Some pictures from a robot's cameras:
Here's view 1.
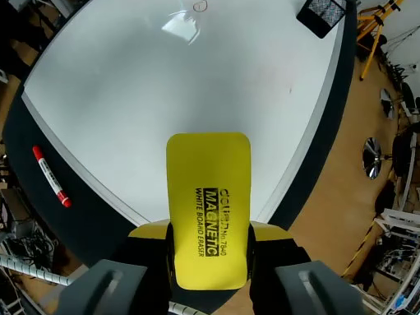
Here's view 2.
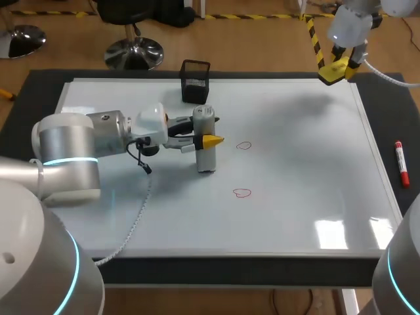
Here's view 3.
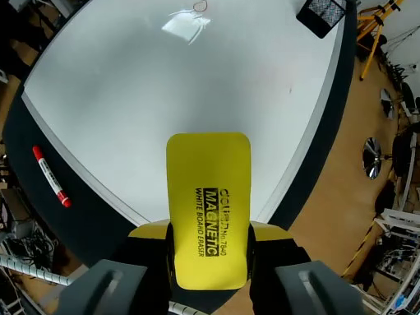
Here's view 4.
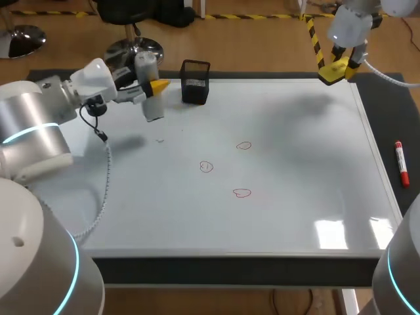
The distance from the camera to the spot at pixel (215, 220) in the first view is 9.3 cm.
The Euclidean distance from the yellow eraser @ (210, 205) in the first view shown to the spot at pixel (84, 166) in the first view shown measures 21.9 cm.
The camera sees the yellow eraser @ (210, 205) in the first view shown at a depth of 9.3 cm.
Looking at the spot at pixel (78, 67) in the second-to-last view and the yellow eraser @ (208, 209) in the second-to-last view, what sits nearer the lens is the yellow eraser @ (208, 209) in the second-to-last view.
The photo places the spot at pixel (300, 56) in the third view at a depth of 23.0 cm.
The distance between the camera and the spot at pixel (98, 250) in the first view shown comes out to 21.0 cm.
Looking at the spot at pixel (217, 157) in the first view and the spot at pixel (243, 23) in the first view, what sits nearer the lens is the spot at pixel (217, 157) in the first view.
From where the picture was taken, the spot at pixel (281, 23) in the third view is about 23.1 cm away.
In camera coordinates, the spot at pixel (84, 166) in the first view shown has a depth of 20.9 cm.
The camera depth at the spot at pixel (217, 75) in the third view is 22.2 cm.
